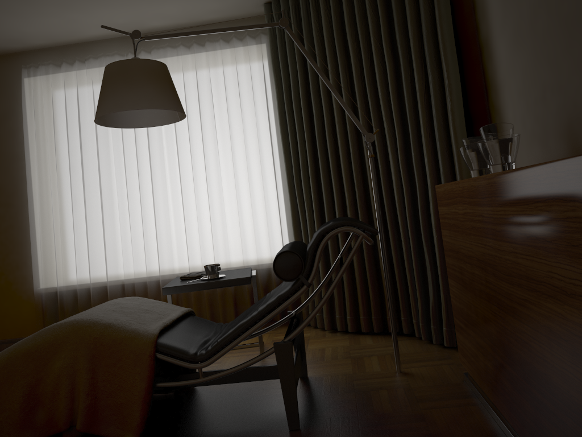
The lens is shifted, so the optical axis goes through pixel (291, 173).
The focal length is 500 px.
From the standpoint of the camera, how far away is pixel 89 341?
81.7 inches

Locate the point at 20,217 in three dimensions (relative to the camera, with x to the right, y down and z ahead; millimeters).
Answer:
(-2243, 363, 4167)

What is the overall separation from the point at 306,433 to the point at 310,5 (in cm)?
276

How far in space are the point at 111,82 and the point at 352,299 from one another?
6.65 ft

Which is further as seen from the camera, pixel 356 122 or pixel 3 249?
pixel 3 249

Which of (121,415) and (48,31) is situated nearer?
(121,415)

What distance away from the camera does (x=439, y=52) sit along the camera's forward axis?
2.85 metres

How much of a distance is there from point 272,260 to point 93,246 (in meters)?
1.44

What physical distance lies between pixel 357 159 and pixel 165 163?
1.61 m

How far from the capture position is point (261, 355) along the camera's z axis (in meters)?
2.04

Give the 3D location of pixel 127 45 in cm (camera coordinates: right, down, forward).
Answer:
(-137, -106, 419)

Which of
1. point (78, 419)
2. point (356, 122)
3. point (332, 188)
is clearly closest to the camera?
point (78, 419)

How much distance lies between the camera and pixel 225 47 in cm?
405

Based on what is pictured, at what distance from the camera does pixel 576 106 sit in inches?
72.5

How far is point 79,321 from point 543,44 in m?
2.24

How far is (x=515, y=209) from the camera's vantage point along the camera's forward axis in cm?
135

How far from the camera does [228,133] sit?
3.99 m

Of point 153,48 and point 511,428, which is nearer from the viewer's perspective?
point 511,428

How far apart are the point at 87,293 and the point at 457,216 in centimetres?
314

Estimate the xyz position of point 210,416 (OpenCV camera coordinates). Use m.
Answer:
(-0.36, 1.08, 2.23)

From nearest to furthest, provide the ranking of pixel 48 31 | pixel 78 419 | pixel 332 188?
pixel 78 419
pixel 332 188
pixel 48 31

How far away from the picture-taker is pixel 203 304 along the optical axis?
392 cm

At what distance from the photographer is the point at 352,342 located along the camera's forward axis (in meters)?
3.15
